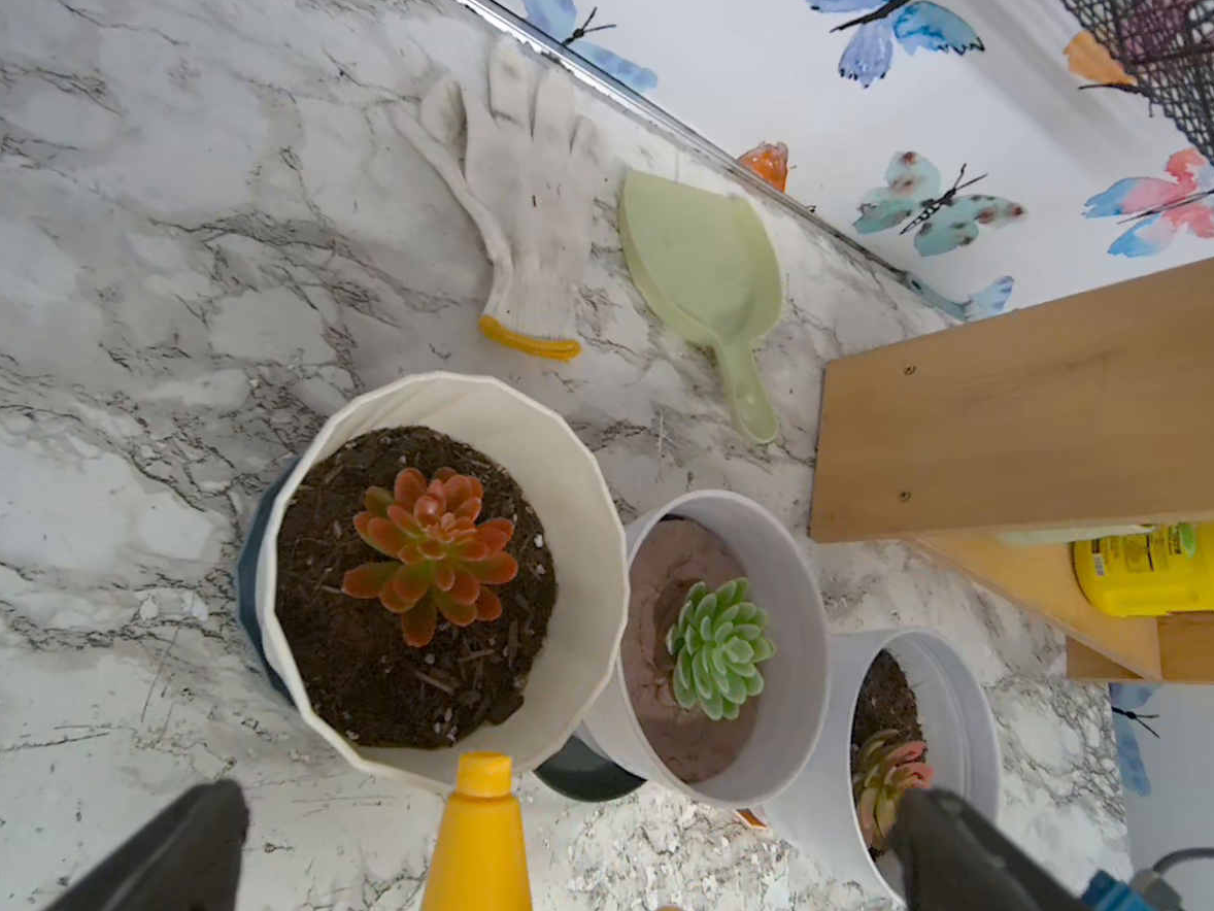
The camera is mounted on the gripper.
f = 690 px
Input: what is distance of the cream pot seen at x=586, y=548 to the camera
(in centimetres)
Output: 30.2 cm
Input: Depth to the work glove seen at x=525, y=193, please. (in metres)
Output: 0.452 m
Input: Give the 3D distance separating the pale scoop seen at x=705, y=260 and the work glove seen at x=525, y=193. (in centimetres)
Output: 15.8 cm
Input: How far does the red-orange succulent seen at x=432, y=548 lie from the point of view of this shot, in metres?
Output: 0.258 m
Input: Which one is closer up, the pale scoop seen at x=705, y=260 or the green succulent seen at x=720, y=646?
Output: The green succulent
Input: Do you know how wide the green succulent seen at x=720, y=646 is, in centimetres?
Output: 5.0 cm
